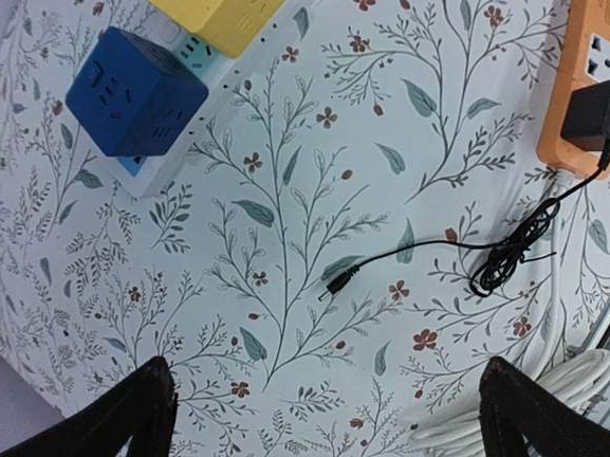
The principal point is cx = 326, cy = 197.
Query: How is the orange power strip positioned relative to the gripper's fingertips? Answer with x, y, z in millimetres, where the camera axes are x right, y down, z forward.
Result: 191, -168, 88
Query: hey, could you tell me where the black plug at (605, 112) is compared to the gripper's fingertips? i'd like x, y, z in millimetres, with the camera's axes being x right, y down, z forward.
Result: 146, -97, 54
